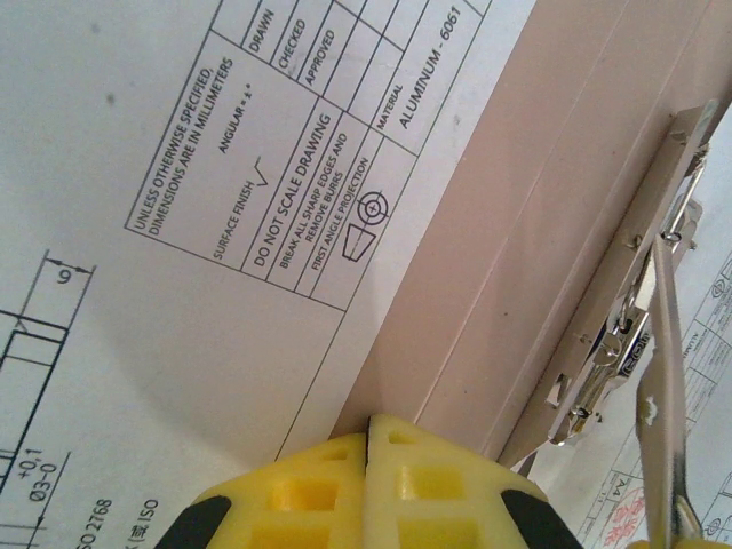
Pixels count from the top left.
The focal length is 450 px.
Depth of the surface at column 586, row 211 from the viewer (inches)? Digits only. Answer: 3.9
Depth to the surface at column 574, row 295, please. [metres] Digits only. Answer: 0.105
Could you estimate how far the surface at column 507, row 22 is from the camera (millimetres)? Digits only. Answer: 80
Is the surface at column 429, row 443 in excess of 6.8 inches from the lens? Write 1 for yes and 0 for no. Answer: 0
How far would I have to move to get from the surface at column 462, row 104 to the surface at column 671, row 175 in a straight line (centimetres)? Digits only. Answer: 5.5
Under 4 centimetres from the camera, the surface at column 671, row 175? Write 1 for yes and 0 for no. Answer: 0
